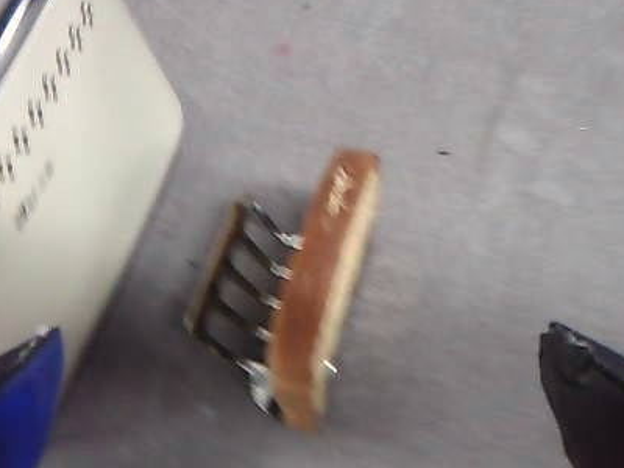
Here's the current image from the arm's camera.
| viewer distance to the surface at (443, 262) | 16 inches |
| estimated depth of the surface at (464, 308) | 16 inches |
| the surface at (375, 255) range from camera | 16 inches |
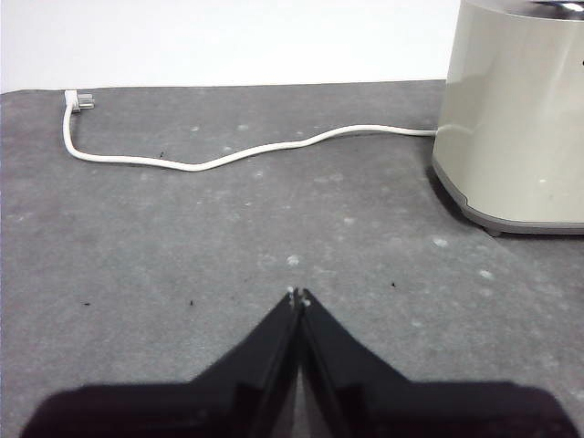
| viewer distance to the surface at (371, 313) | 11 inches |
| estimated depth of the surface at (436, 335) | 11 inches |
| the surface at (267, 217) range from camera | 15 inches |
